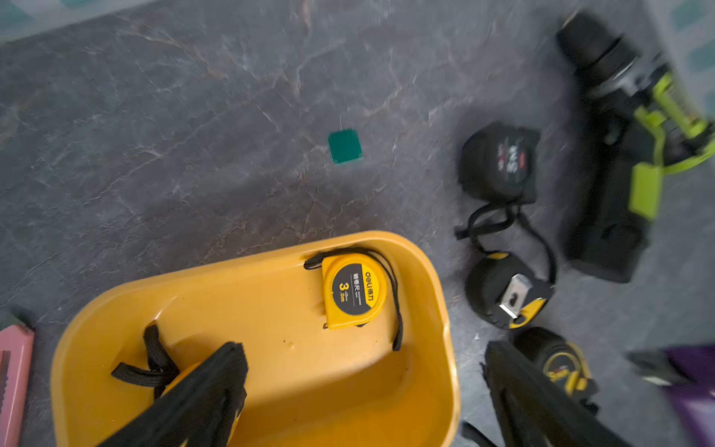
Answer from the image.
### How far should the hand move laterally to line up with the black tape measure at pixel (507,295), in centimeters?
From here, 13 cm to the right.

### What's the range from the camera to the black tape measure at pixel (507,295), in centimeters?
Estimated at 23 cm.

